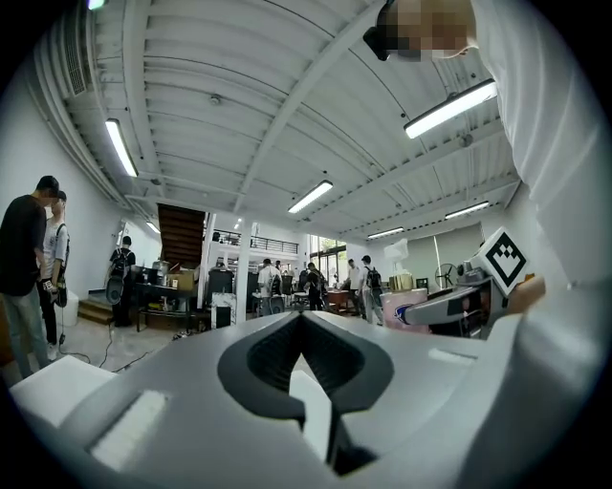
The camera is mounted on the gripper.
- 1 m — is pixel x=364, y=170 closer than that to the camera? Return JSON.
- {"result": false}
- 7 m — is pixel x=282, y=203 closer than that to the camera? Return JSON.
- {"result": true}
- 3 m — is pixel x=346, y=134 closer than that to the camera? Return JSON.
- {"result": true}
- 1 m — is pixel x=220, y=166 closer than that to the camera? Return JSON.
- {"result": false}
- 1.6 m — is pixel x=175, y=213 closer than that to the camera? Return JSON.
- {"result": false}
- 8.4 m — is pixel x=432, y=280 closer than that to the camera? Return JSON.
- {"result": true}
